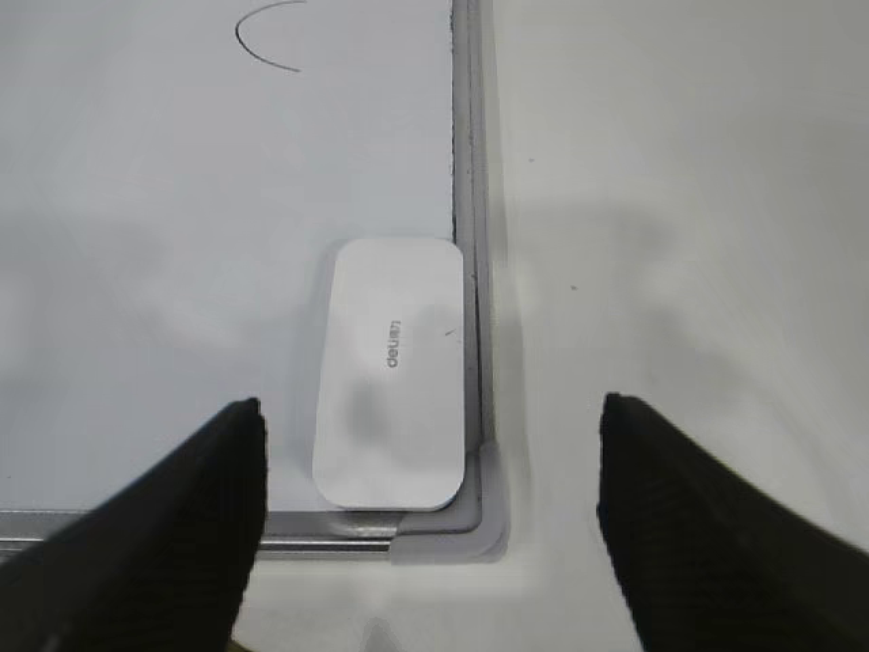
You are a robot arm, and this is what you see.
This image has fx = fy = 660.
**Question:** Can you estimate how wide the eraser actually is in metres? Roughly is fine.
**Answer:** 0.06 meters

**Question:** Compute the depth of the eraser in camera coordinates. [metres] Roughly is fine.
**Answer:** 0.27 meters

